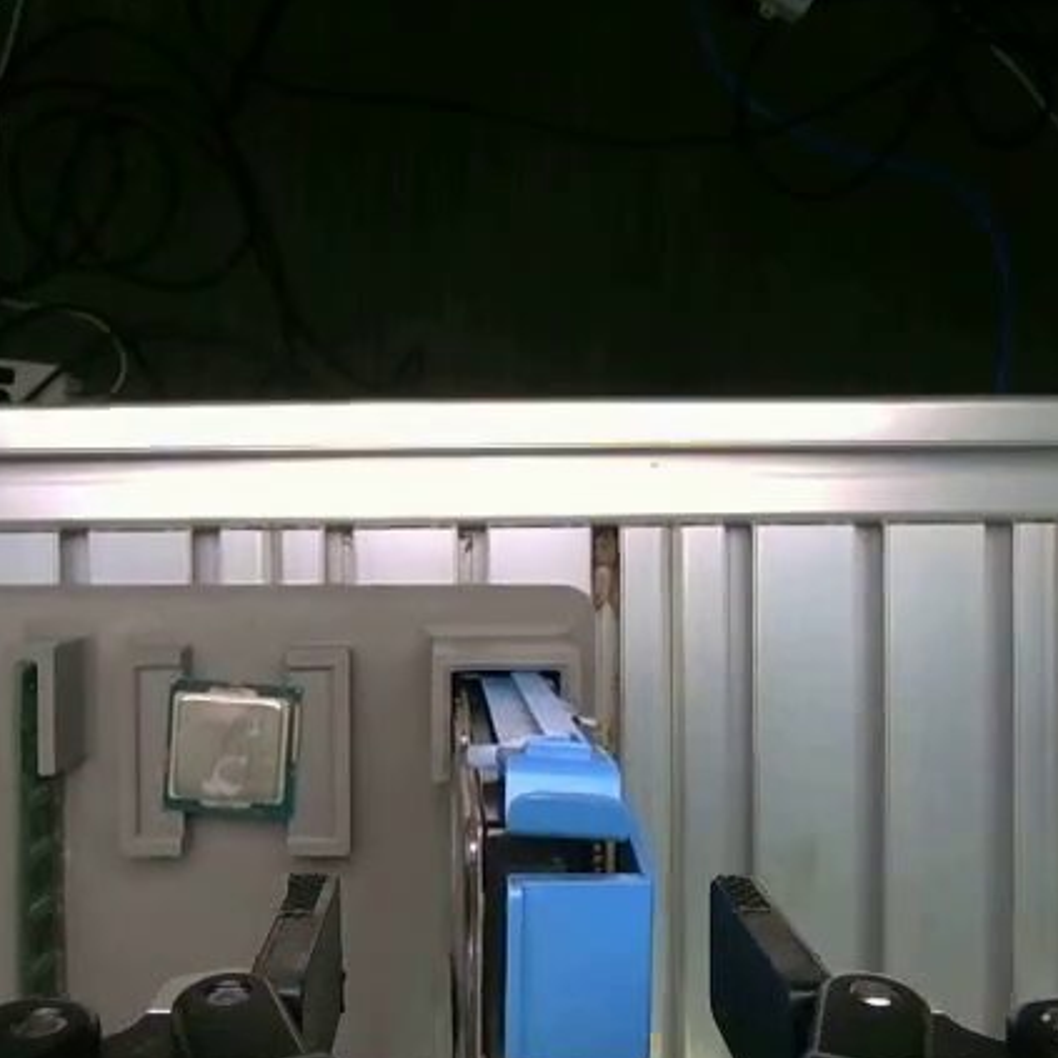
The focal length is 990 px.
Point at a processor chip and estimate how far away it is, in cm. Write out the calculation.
Position in the image: (226, 746)
Edges: (169, 743), (294, 753)
Size in pixels = sqrt((294 - 169)**2 + (753 - 743)**2) = 125 px
Actual size ~ 3.5 cm
Distance = focal length * actual size / size in pixels = 990 * 3.5 / 125 = 27.7 cm
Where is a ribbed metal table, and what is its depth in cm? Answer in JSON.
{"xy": [921, 689], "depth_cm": 29.8}
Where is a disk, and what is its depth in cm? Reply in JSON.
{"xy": [551, 876], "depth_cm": 14.0}
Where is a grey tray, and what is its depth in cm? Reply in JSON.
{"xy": [383, 639], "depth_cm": 28.9}
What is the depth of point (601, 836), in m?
0.14
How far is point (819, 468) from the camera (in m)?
0.30
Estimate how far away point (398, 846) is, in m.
0.29
